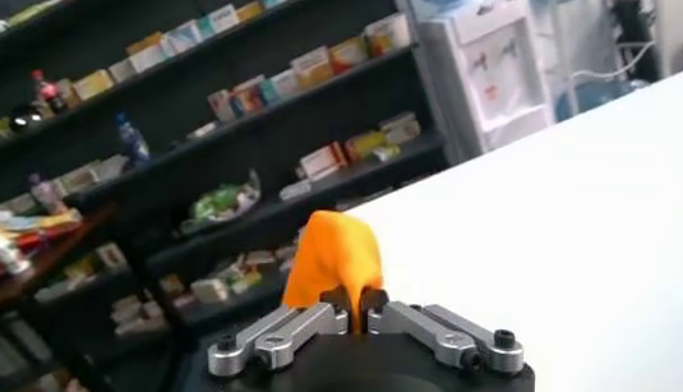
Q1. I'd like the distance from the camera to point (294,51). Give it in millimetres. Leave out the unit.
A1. 1737

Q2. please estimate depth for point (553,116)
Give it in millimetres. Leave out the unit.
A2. 1564

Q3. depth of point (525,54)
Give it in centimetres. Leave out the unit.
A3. 147.9

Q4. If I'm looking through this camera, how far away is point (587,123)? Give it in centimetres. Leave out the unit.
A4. 57.3

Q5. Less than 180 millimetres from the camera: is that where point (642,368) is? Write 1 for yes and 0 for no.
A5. 0

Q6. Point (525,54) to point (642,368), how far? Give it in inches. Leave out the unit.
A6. 56.0

